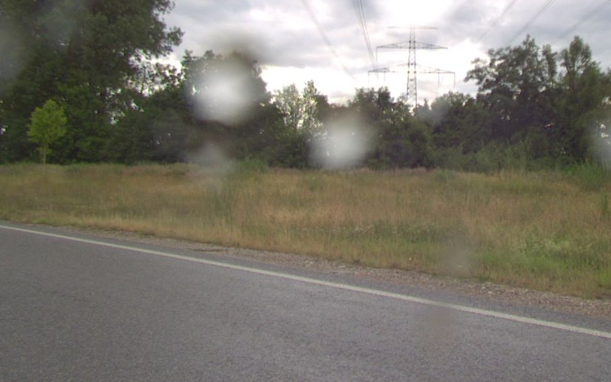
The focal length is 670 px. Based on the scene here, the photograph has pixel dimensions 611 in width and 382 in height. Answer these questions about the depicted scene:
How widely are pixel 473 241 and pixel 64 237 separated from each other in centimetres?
705

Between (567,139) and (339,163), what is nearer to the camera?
(567,139)

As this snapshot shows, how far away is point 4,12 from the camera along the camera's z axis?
75.4m

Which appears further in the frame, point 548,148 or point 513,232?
point 548,148

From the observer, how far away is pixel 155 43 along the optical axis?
2800 inches

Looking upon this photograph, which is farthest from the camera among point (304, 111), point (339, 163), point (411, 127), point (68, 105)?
point (68, 105)

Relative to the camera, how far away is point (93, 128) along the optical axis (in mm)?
63391

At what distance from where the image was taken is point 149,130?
57.5 metres

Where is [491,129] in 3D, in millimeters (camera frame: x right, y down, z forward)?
(13652, -4349, 47605)

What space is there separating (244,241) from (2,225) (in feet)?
20.4

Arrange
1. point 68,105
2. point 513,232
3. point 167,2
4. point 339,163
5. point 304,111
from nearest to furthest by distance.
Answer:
point 513,232 → point 339,163 → point 304,111 → point 68,105 → point 167,2

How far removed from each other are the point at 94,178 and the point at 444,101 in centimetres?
3105

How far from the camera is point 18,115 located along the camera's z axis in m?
65.7

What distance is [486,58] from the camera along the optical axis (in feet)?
157

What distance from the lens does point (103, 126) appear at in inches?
2524

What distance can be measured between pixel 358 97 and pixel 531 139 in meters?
20.5

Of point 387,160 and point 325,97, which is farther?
point 325,97

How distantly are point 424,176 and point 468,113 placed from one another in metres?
23.3

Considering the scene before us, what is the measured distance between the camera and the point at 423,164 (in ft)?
138

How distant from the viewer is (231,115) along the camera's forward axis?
54.7 m

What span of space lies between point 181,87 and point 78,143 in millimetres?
10614

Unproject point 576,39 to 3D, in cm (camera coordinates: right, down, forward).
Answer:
(1901, -1027, 4455)

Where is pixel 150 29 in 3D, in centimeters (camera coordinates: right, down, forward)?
(-1674, -1733, 7547)
